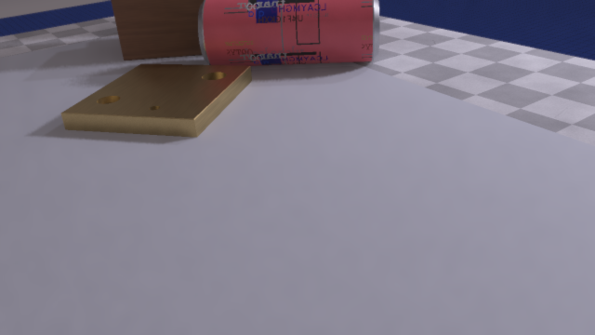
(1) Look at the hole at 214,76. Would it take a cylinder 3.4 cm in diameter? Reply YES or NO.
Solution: NO.
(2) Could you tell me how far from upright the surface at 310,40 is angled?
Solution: 5 degrees.
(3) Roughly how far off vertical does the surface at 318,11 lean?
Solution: 40 degrees.
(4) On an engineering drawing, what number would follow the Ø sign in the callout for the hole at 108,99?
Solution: 1.5 cm.
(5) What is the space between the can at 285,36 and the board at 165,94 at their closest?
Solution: 1.0 cm.
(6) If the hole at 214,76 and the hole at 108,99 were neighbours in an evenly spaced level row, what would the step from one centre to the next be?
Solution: 7.3 cm.
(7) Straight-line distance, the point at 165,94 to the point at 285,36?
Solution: 10.2 cm.
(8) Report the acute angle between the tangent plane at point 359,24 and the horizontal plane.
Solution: 74 degrees.
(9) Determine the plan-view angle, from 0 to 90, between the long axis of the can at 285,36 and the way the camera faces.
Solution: 85 degrees.
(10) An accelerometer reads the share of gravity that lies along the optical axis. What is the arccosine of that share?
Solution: 62 degrees.
